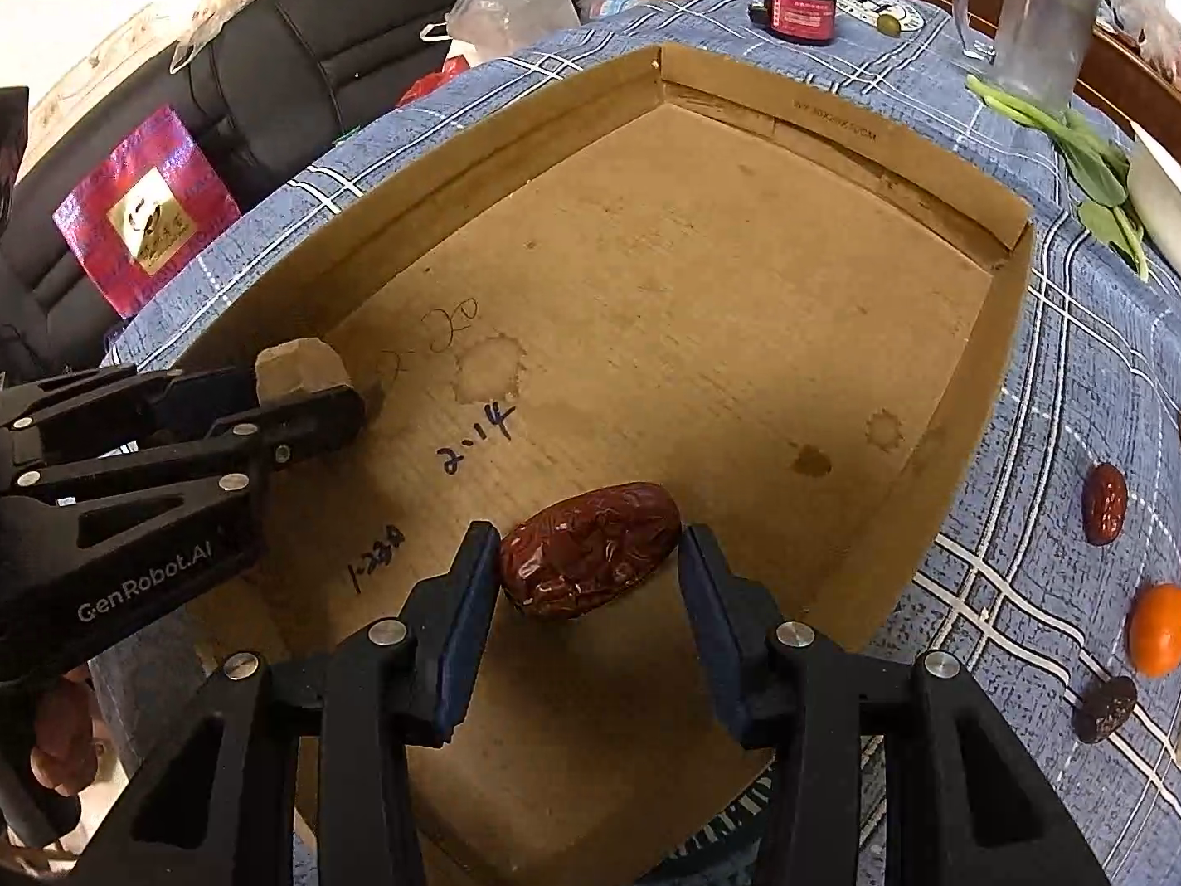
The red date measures 0.025 metres across.
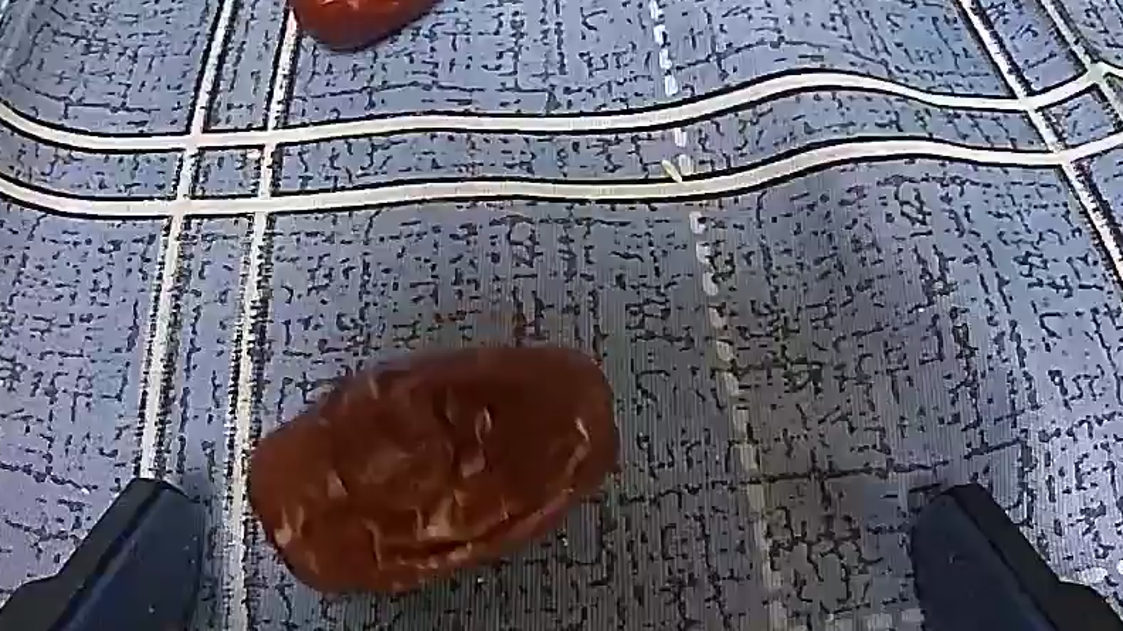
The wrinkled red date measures 0.026 metres across.
